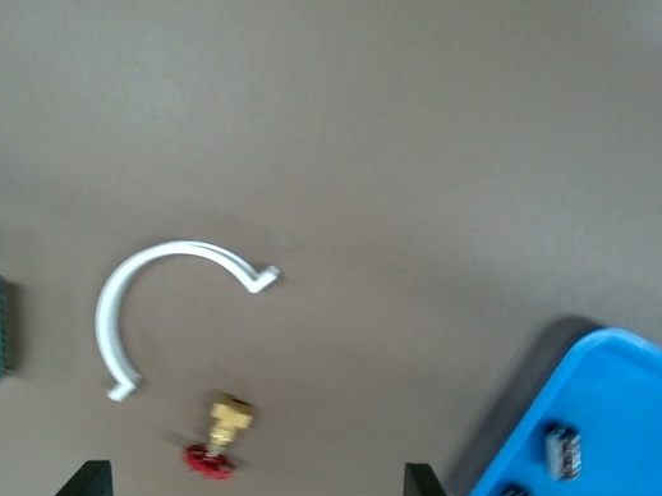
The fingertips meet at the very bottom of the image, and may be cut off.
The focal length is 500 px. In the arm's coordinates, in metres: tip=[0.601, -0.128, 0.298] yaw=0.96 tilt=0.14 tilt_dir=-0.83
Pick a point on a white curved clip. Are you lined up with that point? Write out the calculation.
White curved clip: pixel (107, 316)
Where the gripper would land: (287, 295)
Gap right in the image: about -0.165 m
Gap up in the image: about -0.013 m
Image right, in the arm's axes = (cos(yaw), sin(yaw)) = (cos(0.96), sin(0.96)) = (0.574, 0.819)
Image up, in the arm's axes = (-sin(yaw), cos(yaw)) = (-0.819, 0.574)
Move = gap right * image right + gap up * image up = -0.165 * (0.574, 0.819) + (-0.013) * (-0.819, 0.574) = (-0.084, -0.143) m
New position = tip + move = (0.601, -0.128) + (-0.084, -0.143) = (0.517, -0.271) m
Distance to move = sqrt((-0.084)^2 + (-0.143)^2) = 0.166 m
Lined up (within 0.02 m)? 0.166 >= 0.02, so no
